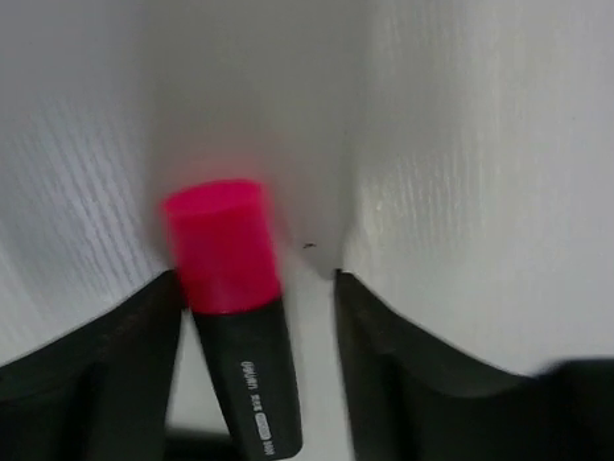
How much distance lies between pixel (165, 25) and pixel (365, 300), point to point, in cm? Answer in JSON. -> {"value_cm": 7.7}
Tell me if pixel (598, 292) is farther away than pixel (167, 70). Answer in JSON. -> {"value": true}
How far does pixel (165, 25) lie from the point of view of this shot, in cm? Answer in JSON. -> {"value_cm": 11.4}
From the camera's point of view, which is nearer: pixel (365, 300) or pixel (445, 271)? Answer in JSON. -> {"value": "pixel (365, 300)"}
